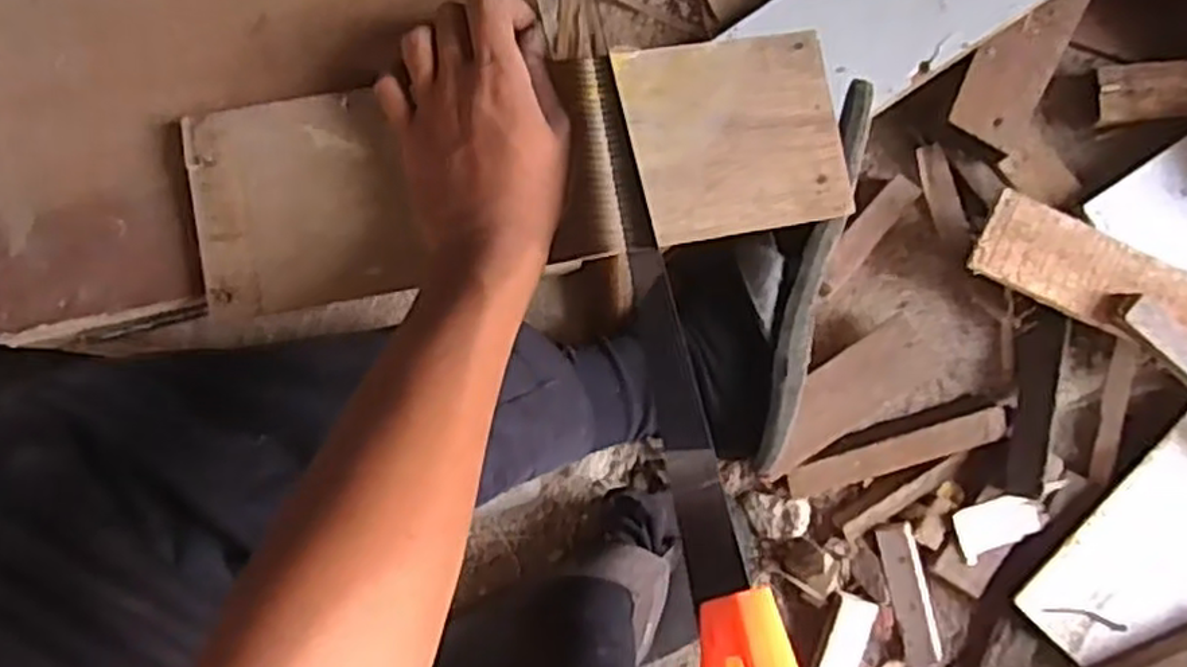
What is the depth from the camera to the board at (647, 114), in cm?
46.9
